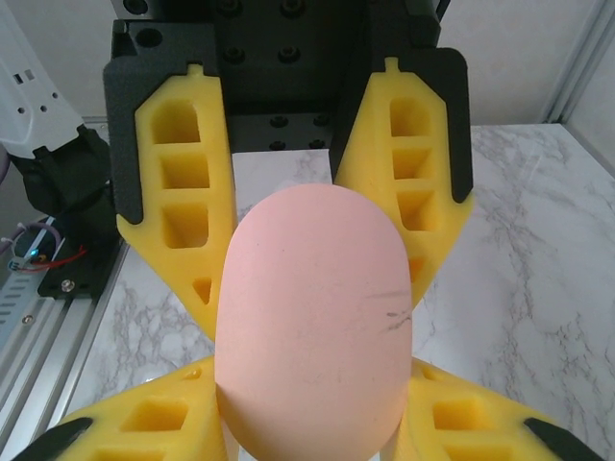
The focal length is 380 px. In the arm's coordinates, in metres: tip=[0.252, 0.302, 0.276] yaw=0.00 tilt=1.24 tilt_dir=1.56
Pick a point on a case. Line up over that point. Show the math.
Case: at (312, 317)
Where the gripper would land: (313, 373)
Gap right in the picture ≈ -0.001 m
Gap up in the picture ≈ 0.000 m
Picture right, in the arm's axes = (cos(yaw), sin(yaw)) = (cos(0.00), sin(0.00)) = (1.000, 0.000)
Picture up, in the arm's axes = (-sin(yaw), cos(yaw)) = (0.000, 1.000)
Move = gap right * picture right + gap up * picture up = -0.001 * (1.000, 0.000) + 0.000 * (0.000, 1.000) = (-0.001, 0.000) m
Goal = tip + move = (0.252, 0.302) + (-0.001, 0.000) = (0.251, 0.302) m
Length of the move = sqrt((-0.001)^2 + 0.000^2) = 0.001 m
Lined up before the move (within 0.02 m)? 0.001 < 0.02, so yes
